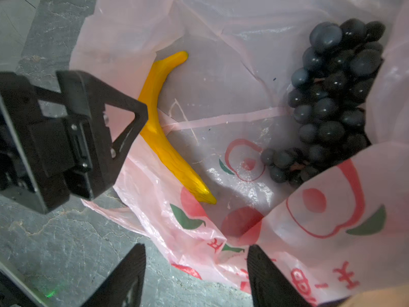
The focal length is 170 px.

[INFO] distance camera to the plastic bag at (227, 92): 8.6 in
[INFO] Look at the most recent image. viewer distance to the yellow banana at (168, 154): 7.8 in
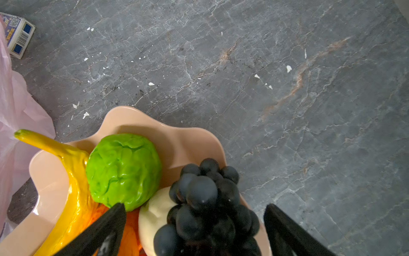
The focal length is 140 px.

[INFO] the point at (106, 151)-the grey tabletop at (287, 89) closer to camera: The point at (106, 151)
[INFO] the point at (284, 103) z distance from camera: 8.1 in
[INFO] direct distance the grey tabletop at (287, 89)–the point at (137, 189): 9.0 in
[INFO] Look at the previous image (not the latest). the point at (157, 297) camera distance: 8.4 in
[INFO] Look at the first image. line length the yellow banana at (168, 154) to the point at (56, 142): 4.7 in
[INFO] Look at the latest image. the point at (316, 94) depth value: 8.0 in
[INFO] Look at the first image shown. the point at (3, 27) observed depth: 13.4 in
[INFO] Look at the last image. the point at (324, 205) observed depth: 7.1 in
